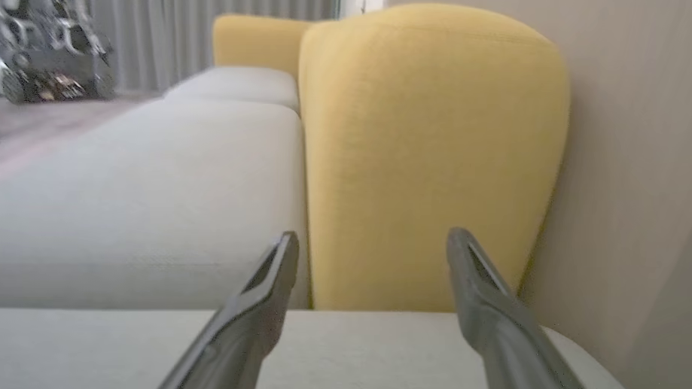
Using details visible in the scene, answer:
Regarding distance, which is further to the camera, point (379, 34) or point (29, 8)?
point (29, 8)

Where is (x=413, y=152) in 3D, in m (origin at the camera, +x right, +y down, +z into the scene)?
(0.077, -0.047, 0.419)

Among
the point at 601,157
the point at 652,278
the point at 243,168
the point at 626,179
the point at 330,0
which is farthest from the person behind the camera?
the point at 330,0

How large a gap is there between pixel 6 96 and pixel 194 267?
3.157 meters

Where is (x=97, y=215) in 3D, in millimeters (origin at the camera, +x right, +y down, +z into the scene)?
(-361, 31, 554)

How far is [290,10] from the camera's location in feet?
10.904

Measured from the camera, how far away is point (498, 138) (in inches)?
16.58

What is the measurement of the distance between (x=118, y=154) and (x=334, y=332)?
2.107ft

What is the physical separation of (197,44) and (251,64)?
1009 millimetres

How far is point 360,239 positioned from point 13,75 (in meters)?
3.303

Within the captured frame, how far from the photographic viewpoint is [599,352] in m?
0.407

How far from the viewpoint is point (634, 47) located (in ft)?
1.259

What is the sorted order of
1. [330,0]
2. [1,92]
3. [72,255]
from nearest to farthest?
[72,255]
[1,92]
[330,0]

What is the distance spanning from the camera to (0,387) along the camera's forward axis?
0.266 meters

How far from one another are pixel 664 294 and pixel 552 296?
158mm

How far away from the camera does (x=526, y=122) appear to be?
420 millimetres

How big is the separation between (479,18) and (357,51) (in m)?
0.143

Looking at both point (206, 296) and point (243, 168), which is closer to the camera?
point (206, 296)

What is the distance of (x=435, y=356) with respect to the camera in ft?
1.106

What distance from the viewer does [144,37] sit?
3263 mm

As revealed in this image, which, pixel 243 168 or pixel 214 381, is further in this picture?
pixel 243 168

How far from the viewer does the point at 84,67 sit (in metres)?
2.886

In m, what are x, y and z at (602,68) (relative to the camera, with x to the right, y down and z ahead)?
(0.305, -0.150, 0.427)
